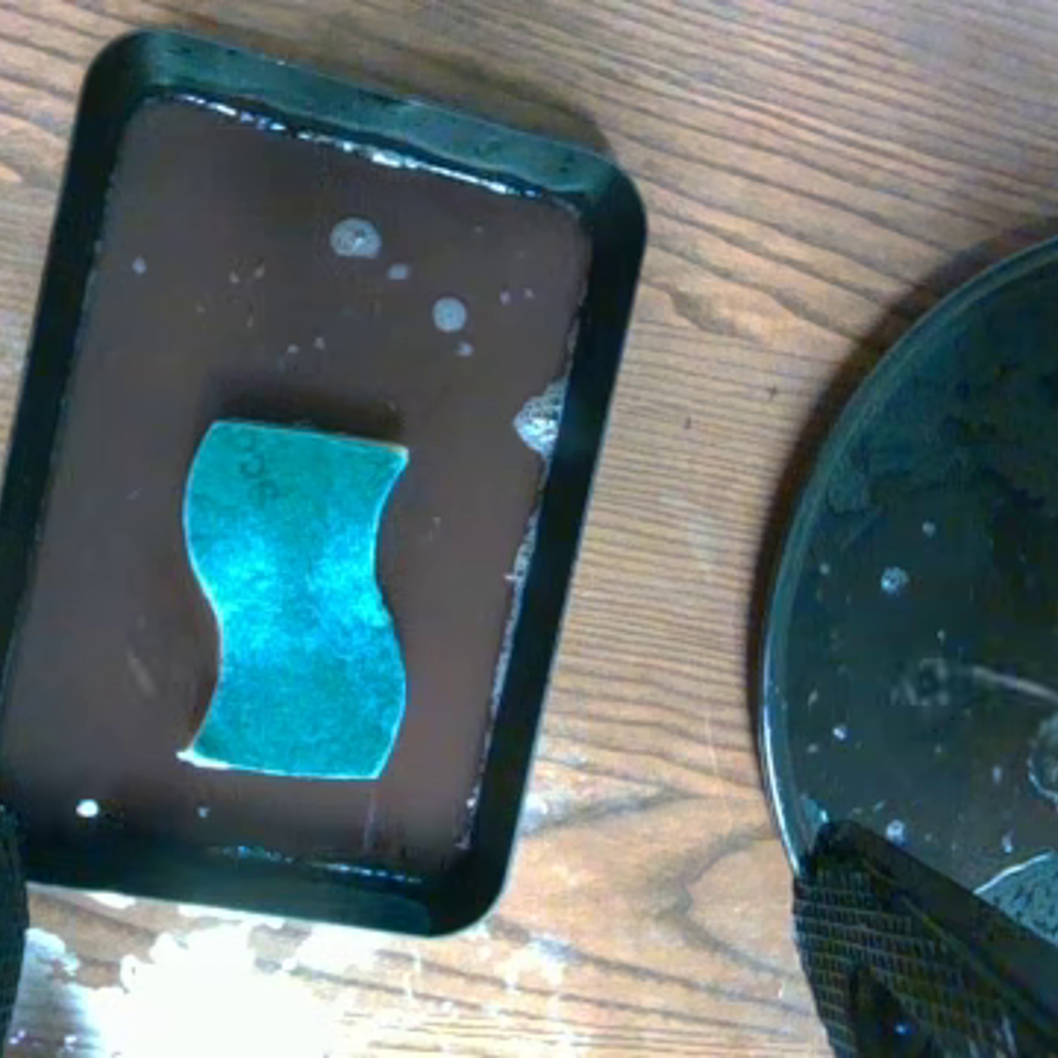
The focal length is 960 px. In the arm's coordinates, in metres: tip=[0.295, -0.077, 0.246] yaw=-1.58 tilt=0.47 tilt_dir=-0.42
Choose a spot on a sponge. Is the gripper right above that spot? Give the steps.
Sponge: pixel (298, 598)
Where the gripper would land: (269, 604)
Gap right in the image ~ 0.010 m
Gap up in the image ~ 0.003 m
Image right, in the arm's axes = (cos(yaw), sin(yaw)) = (cos(-1.58), sin(-1.58)) = (-0.009, -1.000)
Image up, in the arm's axes = (-sin(yaw), cos(yaw)) = (1.000, -0.009)
Move = gap right * image right + gap up * image up = 0.010 * (-0.009, -1.000) + 0.003 * (1.000, -0.009) = (0.003, -0.010) m
Goal = tip + move = (0.295, -0.077) + (0.003, -0.010) = (0.298, -0.087) m
Length of the move = sqrt(0.003**2 + (-0.010)**2) = 0.010 m
Lined up (within 0.02 m)? 0.010 < 0.02, so yes
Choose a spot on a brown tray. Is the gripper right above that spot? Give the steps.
Brown tray: pixel (345, 295)
Where the gripper would land: (269, 604)
Gap right in the image ~ 0.027 m
Gap up in the image ~ 0.111 m
Image right, in the arm's axes = (cos(yaw), sin(yaw)) = (cos(-1.58), sin(-1.58)) = (-0.009, -1.000)
Image up, in the arm's axes = (-sin(yaw), cos(yaw)) = (1.000, -0.009)
Move = gap right * image right + gap up * image up = 0.027 * (-0.009, -1.000) + 0.111 * (1.000, -0.009) = (0.111, -0.028) m
Goal = tip + move = (0.295, -0.077) + (0.111, -0.028) = (0.406, -0.105) m
Length of the move = sqrt(0.111**2 + (-0.028)**2) = 0.114 m
Lined up (within 0.02 m)? 0.114 >= 0.02, so no
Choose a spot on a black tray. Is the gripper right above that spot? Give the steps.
Black tray: pixel (936, 530)
Where the gripper would land: (269, 604)
Gap right in the image ~ 0.269 m
Gap up in the image ~ 0.028 m
Image right, in the arm's axes = (cos(yaw), sin(yaw)) = (cos(-1.58), sin(-1.58)) = (-0.009, -1.000)
Image up, in the arm's axes = (-sin(yaw), cos(yaw)) = (1.000, -0.009)
Move = gap right * image right + gap up * image up = 0.269 * (-0.009, -1.000) + 0.028 * (1.000, -0.009) = (0.026, -0.269) m
Goal = tip + move = (0.295, -0.077) + (0.026, -0.269) = (0.321, -0.346) m
Length of the move = sqrt(0.026**2 + (-0.269)**2) = 0.270 m
Lined up (within 0.02 m)? 0.270 >= 0.02, so no
